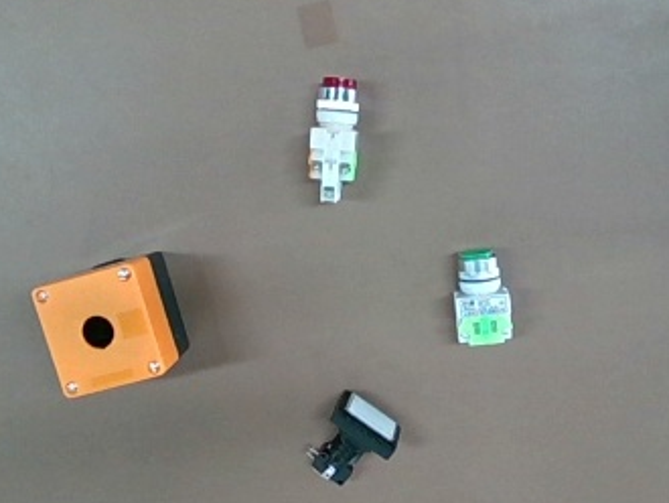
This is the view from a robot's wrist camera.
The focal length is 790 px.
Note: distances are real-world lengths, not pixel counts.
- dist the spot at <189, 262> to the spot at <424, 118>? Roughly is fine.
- About 20 cm.
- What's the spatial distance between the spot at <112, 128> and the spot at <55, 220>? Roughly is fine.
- About 8 cm.
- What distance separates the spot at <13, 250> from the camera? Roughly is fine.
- About 58 cm.
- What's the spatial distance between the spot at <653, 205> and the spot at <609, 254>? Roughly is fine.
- About 5 cm.
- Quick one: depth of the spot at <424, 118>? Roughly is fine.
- About 54 cm.
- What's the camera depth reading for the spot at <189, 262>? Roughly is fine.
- About 57 cm.
